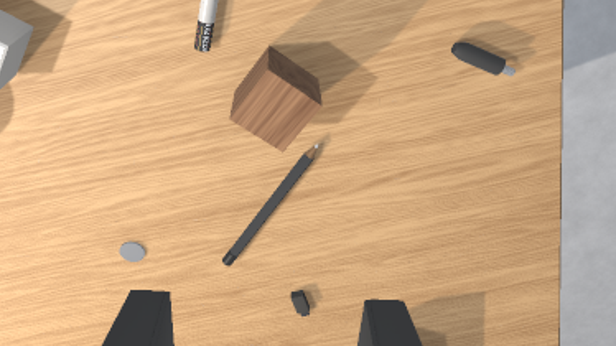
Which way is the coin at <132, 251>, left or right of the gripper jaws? Left.
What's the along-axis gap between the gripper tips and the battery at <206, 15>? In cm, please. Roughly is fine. Approx. 23 cm.
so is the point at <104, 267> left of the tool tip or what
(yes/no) Yes.
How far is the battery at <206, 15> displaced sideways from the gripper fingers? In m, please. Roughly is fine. Left: 0.04 m.
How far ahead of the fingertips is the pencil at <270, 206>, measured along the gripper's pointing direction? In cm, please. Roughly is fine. Approx. 24 cm.
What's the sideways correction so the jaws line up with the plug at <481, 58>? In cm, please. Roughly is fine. Right: 13 cm.
